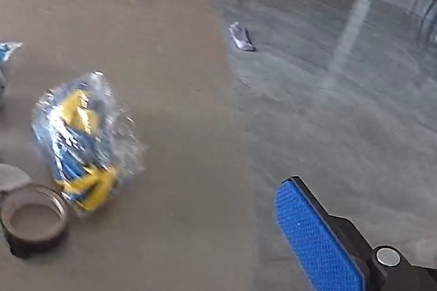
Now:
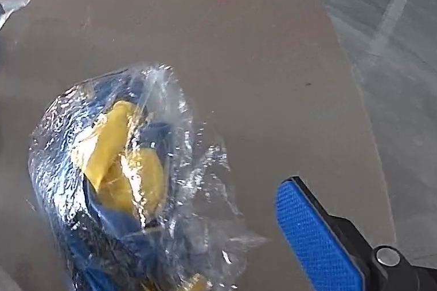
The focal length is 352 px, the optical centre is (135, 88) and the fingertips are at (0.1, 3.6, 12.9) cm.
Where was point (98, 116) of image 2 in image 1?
[71, 94]
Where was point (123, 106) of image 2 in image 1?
[79, 92]
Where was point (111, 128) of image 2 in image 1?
[73, 100]
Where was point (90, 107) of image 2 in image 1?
[67, 92]
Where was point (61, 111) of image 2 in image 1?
[49, 97]
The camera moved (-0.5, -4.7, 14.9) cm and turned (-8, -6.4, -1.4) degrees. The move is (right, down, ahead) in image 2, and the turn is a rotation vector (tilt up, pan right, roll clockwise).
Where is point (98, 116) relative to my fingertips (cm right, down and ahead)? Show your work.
Match in image 1: (71, 94)
Lens distortion: small
Without the rotation = (71, 94) rotated by (8, 6.4, 1.4) degrees = (111, 44)
Disparity in y = 44 - 116 = -72 px
Pixels from centre = 44 - 88 = -44 px
Depth = (focal length * move down - pixels from centre * move ahead) / disparity = (352 * (-4.7) - (-44) * 14.9) / (-72) = (-1654.4 - (-655.6)) / (-72) = -998.8 / (-72) = 13.9 cm
Right of the camera = (x - centre x) * depth / focal length = (98 - 135) * 13.9 / 352 = -1.5 cm
Down from the camera = (y - centre y) * depth / focal length = (116 - 88) * 13.9 / 352 = 1.1 cm
Offset = (right, down, depth) - fingertips = (-1.5, 1.1, 13.9) - (0.1, 3.6, 12.9) = (-1.6, -2.5, 1.0) cm
Between the fingers? no
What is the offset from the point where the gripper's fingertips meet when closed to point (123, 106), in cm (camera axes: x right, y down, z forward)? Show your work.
Match in image 1: (79, 92)
Lens distortion: small
Without the rotation = (79, 92) rotated by (8, 6.4, 1.4) degrees = (119, 42)
Disparity in y = 42 - 106 = -64 px
Pixels from centre = 42 - 88 = -46 px
Depth = (focal length * move down - pixels from centre * move ahead) / disparity = (352 * (-4.7) - (-46) * 14.9) / (-64) = (-1654.4 - (-685.4)) / (-64) = -969 / (-64) = 15.1 cm
Right of the camera = (x - centre x) * depth / focal length = (123 - 135) * 15.1 / 352 = -0.5 cm
Down from the camera = (y - centre y) * depth / focal length = (106 - 88) * 15.1 / 352 = 0.8 cm
Offset = (right, down, depth) - fingertips = (-0.5, 0.8, 15.1) - (0.1, 3.6, 12.9) = (-0.6, -2.8, 2.2) cm
Between the fingers? no
